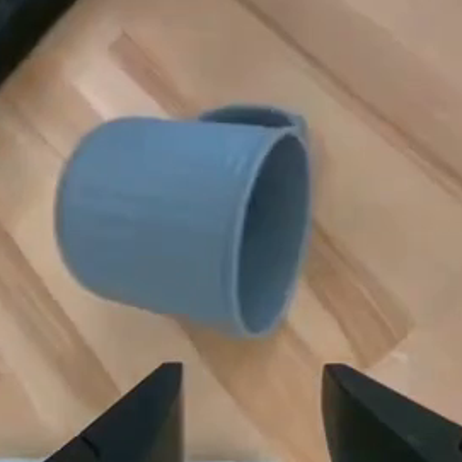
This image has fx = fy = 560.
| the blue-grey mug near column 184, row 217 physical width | 7.4 cm |
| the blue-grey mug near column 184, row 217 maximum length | 10.8 cm |
